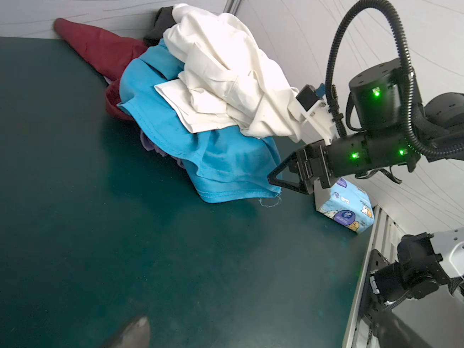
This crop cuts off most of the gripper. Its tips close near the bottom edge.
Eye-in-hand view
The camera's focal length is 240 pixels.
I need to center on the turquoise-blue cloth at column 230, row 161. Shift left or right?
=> left
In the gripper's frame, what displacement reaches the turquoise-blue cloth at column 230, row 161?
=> 5.1 centimetres left; 4.4 centimetres down; 31.3 centimetres forward
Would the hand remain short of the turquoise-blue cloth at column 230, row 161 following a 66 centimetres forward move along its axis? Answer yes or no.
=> no
